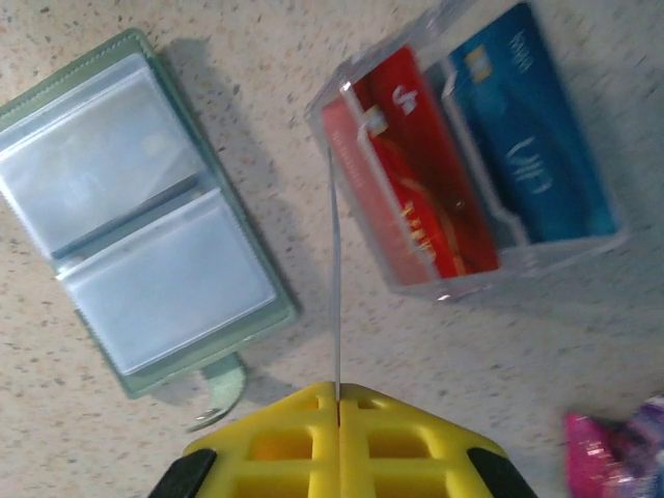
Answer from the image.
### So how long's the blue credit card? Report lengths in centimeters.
8.3 centimetres

